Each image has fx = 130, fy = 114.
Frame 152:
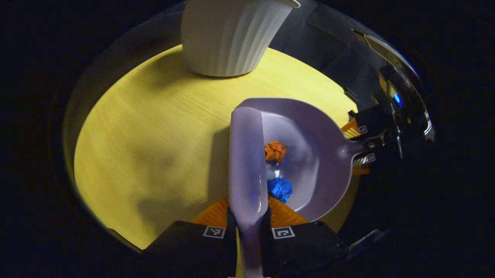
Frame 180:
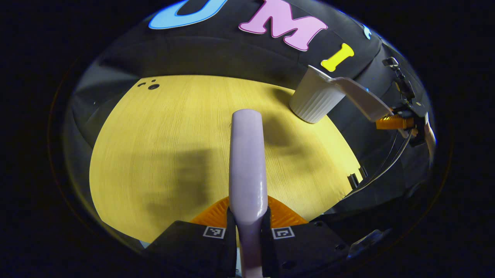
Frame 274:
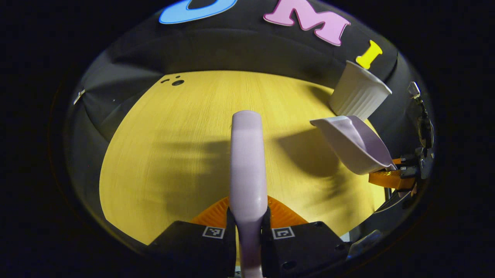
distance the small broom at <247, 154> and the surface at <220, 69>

57.1 cm

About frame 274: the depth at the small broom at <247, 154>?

12.5 cm

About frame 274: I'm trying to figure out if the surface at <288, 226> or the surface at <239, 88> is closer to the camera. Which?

the surface at <288, 226>

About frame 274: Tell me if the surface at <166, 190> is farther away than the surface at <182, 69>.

nope

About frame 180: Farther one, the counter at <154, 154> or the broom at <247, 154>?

the counter

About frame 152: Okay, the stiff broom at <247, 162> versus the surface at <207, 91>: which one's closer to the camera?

the stiff broom at <247, 162>

